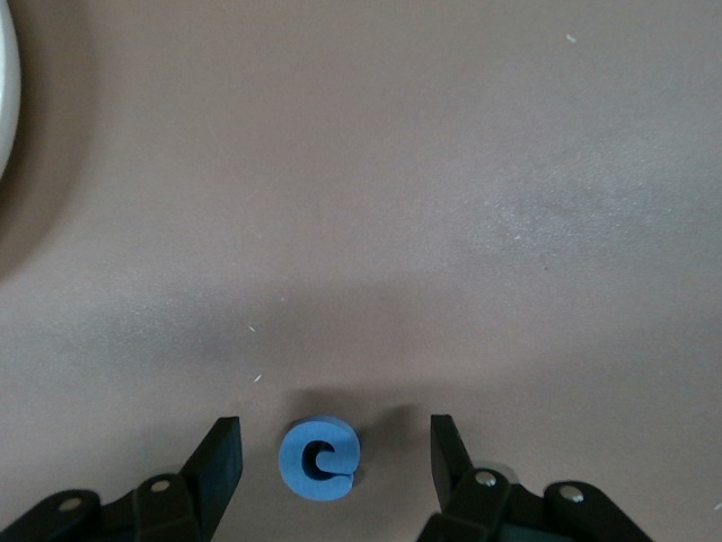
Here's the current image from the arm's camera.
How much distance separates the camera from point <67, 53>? 7.4 in.
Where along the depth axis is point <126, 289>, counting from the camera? 7.3 in.
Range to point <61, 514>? 3.8 in.
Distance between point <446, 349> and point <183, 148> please 5.4 in.
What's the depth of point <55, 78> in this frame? 7.4 in.
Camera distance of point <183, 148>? 7.2 in.
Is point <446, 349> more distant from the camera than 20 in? No.
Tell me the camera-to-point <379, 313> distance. 7.0 in.
